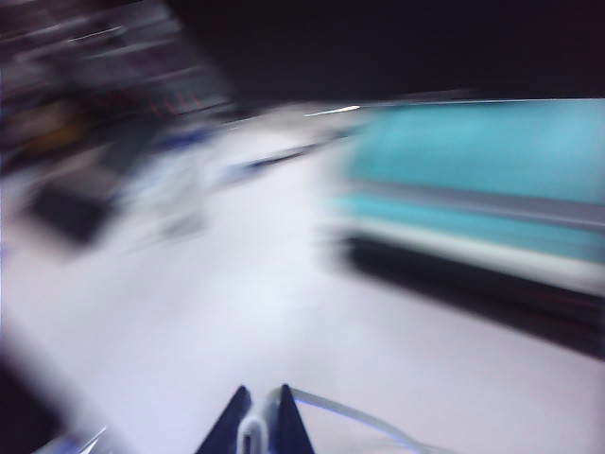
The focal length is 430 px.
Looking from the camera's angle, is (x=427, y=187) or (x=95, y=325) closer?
(x=427, y=187)

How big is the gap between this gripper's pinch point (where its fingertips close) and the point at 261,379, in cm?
42.9

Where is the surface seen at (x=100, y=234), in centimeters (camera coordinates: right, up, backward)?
(-40.4, -1.7, -84.2)

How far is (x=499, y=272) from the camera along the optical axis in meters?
0.387

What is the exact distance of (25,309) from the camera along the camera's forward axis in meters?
0.835

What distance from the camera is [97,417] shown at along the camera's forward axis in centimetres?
58.5

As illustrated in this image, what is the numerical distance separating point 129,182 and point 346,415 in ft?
2.220

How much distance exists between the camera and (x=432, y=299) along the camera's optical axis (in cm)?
45.6

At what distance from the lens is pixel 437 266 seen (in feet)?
1.393

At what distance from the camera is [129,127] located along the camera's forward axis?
1.042 m

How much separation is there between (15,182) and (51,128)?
0.236 m

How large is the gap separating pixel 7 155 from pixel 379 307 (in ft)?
4.252

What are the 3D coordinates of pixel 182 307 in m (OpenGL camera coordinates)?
(-0.182, -0.120, -0.628)

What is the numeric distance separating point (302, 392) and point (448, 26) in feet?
1.225

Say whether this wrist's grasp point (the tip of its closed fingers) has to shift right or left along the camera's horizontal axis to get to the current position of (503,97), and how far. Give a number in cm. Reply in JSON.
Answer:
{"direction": "right", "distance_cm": 15.0}

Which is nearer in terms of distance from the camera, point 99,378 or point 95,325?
point 99,378

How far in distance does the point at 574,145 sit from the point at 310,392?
1.133 ft

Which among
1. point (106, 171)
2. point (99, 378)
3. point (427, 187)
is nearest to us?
point (427, 187)

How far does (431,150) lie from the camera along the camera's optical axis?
436 mm

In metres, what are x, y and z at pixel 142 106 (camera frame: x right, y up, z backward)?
(-0.375, 0.270, -0.978)

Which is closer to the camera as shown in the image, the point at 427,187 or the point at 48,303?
the point at 427,187

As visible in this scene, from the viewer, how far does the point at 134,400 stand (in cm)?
57.3

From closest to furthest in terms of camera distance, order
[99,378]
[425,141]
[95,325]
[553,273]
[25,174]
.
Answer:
[553,273], [425,141], [99,378], [95,325], [25,174]

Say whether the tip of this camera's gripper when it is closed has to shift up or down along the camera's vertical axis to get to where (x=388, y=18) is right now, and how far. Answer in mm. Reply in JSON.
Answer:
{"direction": "up", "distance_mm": 179}

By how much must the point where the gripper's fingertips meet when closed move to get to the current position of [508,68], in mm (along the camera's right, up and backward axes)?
(142, 142, -192)

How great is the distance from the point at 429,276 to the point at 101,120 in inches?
40.82

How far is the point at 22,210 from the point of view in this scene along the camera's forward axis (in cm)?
106.7
